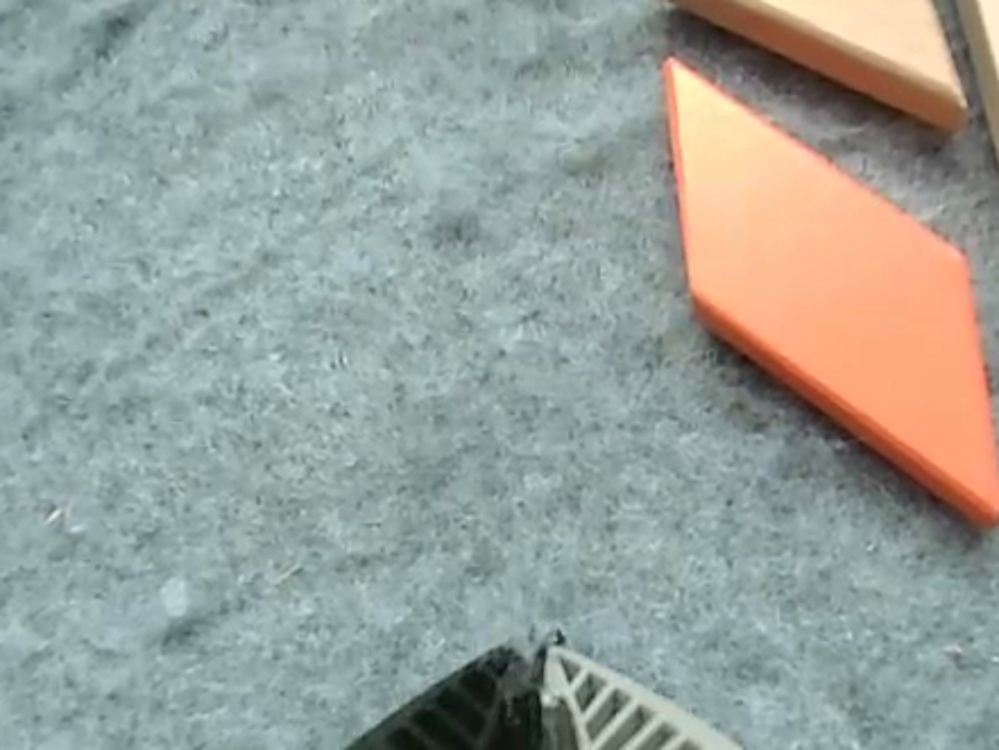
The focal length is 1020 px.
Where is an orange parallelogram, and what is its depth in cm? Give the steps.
Pixel: (837, 309)
Endpoints: (772, 374), (895, 206)
Size in pixels = √((895 − 772)² + (374 − 206)²) = 208 px
Real size ≈ 2.6 cm
Depth = focal length × real size / size in pixels = 1020 × 2.6 / 208 = 12.8 cm
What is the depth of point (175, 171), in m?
0.159
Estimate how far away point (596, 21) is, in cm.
15.0
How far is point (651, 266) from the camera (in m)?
0.145
